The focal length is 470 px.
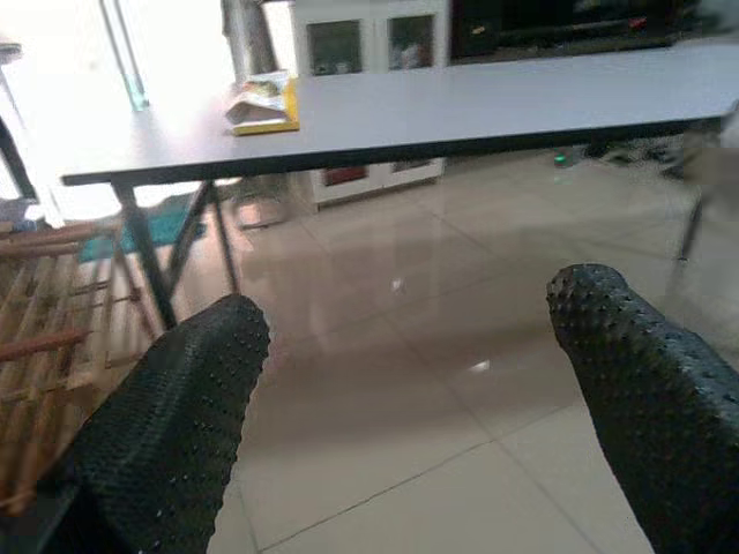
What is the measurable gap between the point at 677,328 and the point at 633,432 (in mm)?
17

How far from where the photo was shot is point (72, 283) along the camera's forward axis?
0.831m

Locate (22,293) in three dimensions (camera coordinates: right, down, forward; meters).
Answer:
(-0.605, 0.033, 0.811)

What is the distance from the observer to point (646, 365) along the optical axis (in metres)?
0.068

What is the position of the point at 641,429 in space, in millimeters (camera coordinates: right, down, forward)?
(38, 22, 66)

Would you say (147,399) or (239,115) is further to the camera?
(239,115)

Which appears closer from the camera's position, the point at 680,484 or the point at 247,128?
the point at 680,484

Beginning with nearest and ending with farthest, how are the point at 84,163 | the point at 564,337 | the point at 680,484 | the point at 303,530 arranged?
the point at 680,484 → the point at 564,337 → the point at 84,163 → the point at 303,530

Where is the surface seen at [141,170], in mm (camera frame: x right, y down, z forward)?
(-286, -131, 582)

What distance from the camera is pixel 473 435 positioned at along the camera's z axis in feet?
3.169

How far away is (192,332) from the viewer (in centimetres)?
7.7

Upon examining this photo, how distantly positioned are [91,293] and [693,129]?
971 millimetres

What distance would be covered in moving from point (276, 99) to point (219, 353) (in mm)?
667

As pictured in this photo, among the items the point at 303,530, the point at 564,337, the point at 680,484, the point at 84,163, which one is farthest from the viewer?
the point at 303,530

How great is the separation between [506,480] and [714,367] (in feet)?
3.041

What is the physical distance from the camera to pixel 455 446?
37.35 inches

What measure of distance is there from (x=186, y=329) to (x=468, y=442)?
960 millimetres

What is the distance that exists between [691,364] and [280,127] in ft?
2.205

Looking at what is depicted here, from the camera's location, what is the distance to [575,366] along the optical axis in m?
0.087

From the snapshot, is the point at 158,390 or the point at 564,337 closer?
the point at 158,390

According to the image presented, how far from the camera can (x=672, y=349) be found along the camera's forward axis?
2.56 inches

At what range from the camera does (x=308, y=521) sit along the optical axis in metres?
0.844

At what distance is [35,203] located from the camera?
1149mm
